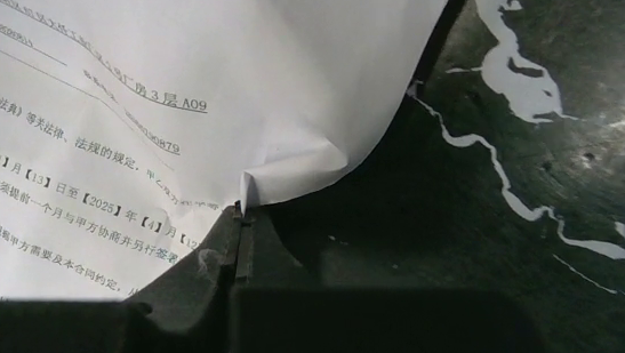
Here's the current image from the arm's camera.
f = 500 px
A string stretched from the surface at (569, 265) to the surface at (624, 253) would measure 0.5 in.
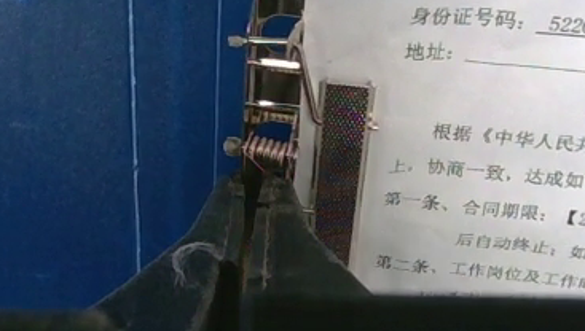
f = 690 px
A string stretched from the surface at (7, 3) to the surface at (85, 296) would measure 3.0 in.
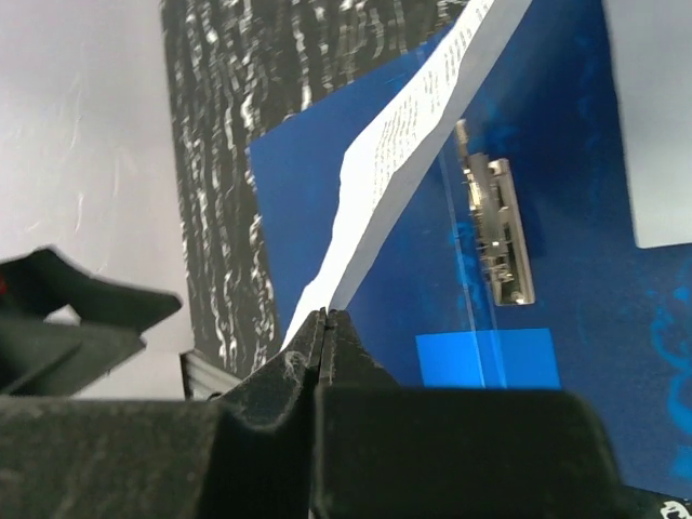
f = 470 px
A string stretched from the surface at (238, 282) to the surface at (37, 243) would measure 12.3 in.
